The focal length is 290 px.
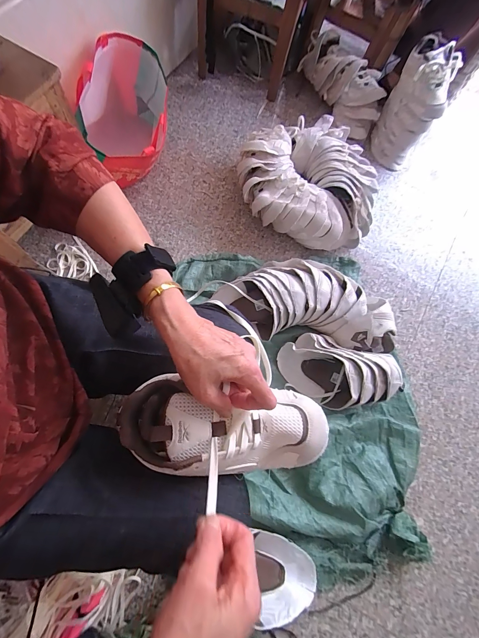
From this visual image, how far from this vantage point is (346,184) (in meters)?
0.787

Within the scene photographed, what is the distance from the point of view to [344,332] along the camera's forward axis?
0.725 metres

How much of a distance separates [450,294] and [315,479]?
25.02 inches

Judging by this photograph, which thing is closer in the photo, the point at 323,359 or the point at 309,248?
the point at 323,359

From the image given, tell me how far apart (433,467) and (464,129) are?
1.092 meters

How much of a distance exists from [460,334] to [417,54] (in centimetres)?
73.1

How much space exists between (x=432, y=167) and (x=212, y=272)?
841 mm

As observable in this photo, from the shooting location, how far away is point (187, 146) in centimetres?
90.4

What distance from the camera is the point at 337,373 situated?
74.2 centimetres

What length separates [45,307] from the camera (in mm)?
319

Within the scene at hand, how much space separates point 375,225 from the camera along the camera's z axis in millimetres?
910

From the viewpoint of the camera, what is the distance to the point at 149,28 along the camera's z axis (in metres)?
0.829

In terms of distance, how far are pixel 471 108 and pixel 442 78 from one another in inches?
15.13

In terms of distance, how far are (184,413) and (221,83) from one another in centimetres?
112.0

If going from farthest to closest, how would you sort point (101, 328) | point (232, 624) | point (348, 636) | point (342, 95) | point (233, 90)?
1. point (233, 90)
2. point (342, 95)
3. point (348, 636)
4. point (101, 328)
5. point (232, 624)

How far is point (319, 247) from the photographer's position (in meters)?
0.825

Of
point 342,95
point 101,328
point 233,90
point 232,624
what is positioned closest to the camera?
point 232,624

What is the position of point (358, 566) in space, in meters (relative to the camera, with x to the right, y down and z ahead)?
(0.251, 0.536, 0.646)

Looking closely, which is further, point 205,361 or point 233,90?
point 233,90

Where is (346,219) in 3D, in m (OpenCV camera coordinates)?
(0.281, -0.268, 0.803)

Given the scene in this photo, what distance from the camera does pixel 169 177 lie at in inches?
34.03

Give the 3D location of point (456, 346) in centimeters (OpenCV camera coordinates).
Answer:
(57.6, 7.4, 83.2)
